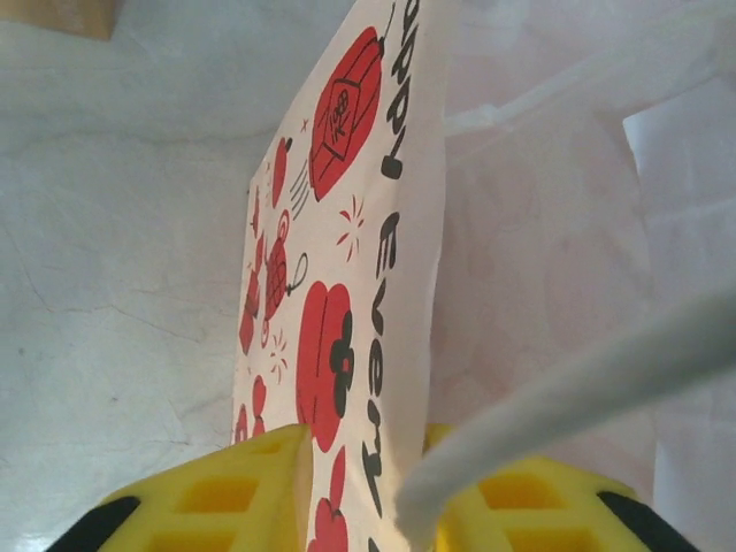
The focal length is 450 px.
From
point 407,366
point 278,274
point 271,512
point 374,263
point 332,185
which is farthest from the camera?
point 278,274

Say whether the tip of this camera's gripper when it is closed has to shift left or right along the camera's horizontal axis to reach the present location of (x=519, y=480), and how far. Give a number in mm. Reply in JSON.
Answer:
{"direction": "right", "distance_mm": 24}

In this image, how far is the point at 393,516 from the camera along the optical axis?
3.24 inches

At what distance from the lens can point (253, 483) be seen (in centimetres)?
6.9

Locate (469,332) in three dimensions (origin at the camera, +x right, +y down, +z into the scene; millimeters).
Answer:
(63, 32, 265)

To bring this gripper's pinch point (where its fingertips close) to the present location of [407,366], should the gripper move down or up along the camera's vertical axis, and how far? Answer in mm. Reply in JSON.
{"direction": "up", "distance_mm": 19}

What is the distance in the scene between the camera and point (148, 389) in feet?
0.970

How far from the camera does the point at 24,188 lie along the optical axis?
0.928 ft

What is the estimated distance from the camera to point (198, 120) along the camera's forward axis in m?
0.328

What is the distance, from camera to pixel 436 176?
87 mm

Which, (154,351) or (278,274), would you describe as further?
(154,351)

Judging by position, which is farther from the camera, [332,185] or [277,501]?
[332,185]

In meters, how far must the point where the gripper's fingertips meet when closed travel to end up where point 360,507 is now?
0.025

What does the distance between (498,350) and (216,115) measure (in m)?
0.257

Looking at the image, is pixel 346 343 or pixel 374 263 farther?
pixel 346 343

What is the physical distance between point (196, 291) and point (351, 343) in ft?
0.720

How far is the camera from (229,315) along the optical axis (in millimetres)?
320

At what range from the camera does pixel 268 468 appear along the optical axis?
0.071 m

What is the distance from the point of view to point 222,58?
0.340m

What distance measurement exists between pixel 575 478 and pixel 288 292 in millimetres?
138

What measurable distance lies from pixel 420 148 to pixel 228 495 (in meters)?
0.072

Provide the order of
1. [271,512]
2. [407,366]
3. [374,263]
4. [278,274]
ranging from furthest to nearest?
[278,274] > [374,263] > [407,366] > [271,512]

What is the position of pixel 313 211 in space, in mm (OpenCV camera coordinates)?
(-18, -25, 170)

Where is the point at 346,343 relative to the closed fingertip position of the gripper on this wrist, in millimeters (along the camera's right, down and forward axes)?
(-5, -16, 36)

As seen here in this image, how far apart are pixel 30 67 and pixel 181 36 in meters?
0.100

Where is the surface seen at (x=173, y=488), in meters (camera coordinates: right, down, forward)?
(-0.028, 0.031, 0.066)

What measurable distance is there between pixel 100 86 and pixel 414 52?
0.289 metres
